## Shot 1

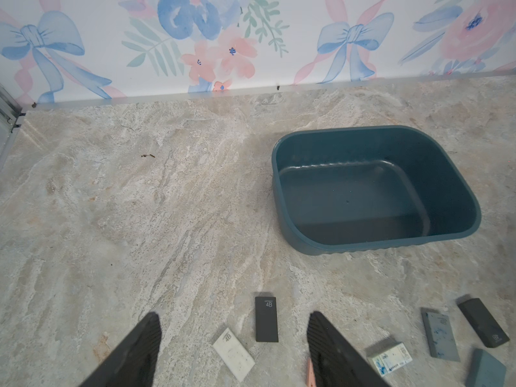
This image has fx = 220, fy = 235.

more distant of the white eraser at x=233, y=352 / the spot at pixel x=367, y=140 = spot at pixel x=367, y=140
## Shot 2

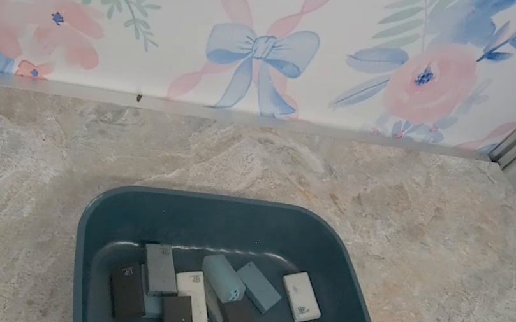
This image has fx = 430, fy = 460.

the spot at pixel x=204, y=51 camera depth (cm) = 54
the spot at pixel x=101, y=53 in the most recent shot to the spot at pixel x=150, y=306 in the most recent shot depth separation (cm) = 15
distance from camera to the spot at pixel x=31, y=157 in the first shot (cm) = 32
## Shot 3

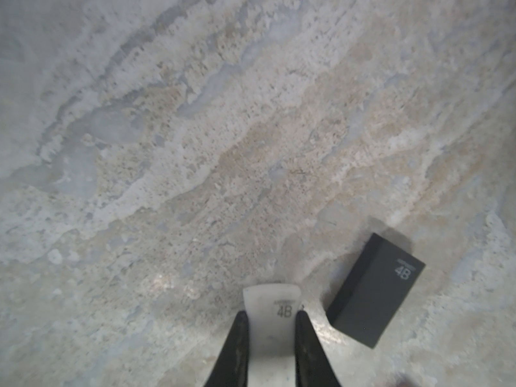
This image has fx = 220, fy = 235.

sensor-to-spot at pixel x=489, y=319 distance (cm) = 10
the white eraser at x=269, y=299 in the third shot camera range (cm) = 9
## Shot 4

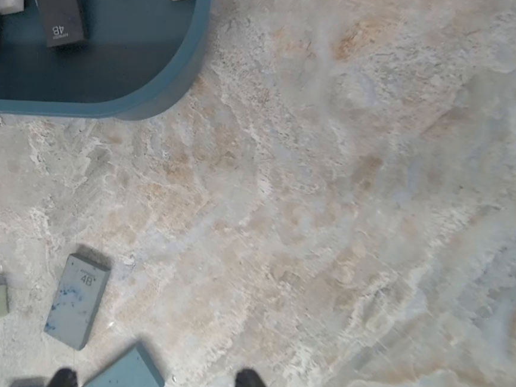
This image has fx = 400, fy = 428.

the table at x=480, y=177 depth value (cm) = 22
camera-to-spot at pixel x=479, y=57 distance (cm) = 22
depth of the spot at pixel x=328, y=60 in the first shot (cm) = 48
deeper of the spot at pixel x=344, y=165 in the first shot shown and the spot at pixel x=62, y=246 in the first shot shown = spot at pixel x=344, y=165 in the first shot shown
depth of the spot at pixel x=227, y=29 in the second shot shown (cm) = 53
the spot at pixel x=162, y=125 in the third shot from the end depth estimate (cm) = 50
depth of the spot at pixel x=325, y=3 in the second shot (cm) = 54
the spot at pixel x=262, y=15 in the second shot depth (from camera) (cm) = 53
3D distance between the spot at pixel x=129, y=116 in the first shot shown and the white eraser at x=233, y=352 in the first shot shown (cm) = 40
